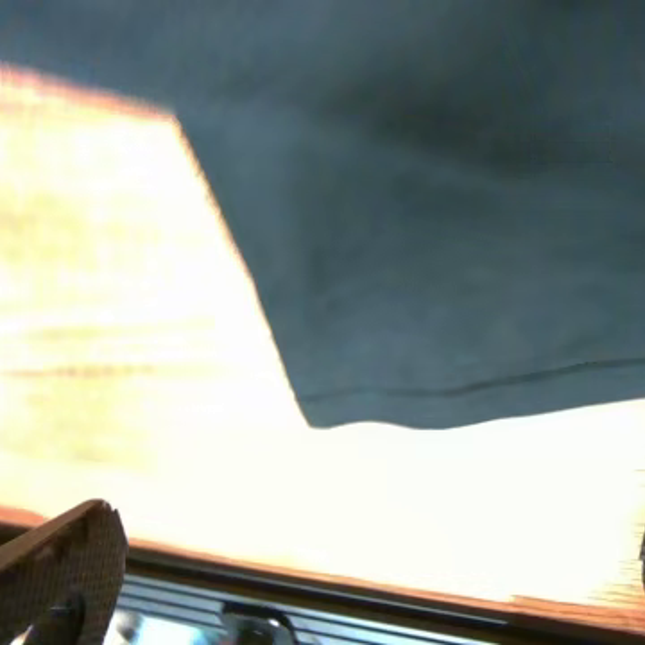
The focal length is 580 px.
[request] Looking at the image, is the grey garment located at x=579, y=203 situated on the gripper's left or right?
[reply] right
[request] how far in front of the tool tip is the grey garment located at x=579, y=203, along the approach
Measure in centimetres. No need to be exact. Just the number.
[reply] 11
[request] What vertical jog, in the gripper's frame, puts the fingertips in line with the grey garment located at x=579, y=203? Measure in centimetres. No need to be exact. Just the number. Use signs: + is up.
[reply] 3
